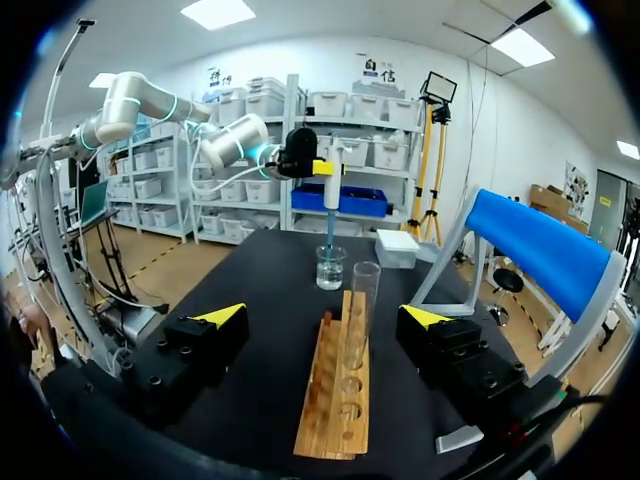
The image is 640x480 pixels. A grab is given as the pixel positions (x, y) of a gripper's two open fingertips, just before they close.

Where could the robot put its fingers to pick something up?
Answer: [[311, 268], [347, 272]]

